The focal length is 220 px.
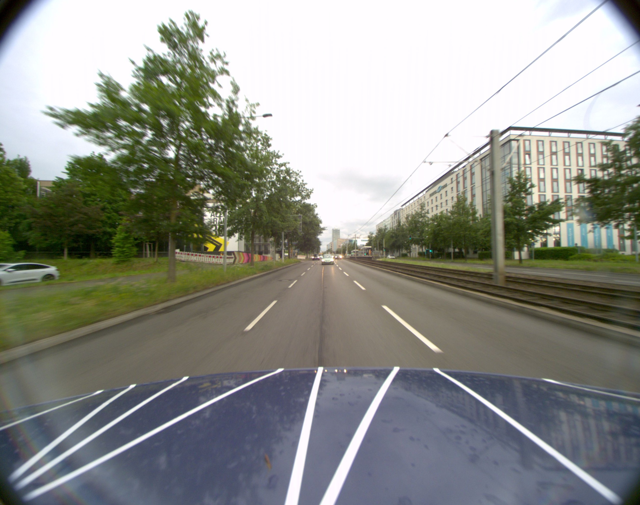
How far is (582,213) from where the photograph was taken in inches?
735

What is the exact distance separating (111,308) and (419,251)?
79.8 m

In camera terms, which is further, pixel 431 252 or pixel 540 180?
pixel 431 252

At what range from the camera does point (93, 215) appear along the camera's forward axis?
20460 mm

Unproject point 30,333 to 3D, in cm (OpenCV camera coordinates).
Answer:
(-567, 154, 438)

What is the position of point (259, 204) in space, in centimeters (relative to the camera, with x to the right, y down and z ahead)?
(-516, -424, 1887)

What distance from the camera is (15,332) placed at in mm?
4306

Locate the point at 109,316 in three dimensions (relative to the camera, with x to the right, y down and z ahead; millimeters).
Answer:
(-5311, 1541, 5633)

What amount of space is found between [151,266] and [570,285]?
2824 centimetres

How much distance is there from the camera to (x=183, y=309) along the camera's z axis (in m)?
7.21

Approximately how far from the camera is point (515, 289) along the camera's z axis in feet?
31.7

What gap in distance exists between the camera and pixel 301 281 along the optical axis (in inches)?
534

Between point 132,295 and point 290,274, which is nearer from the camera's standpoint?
point 132,295

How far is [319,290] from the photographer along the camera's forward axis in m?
10.1

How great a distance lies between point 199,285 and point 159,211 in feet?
20.4

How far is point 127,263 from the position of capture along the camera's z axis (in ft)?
64.8

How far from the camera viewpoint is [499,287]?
412 inches

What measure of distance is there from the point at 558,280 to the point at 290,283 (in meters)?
14.7

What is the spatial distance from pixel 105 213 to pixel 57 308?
2527 centimetres

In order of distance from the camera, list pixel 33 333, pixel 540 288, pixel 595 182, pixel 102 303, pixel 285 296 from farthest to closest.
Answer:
pixel 595 182
pixel 540 288
pixel 285 296
pixel 102 303
pixel 33 333

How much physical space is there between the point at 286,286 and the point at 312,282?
5.75ft

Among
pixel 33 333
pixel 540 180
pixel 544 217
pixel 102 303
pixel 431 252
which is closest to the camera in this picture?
pixel 33 333
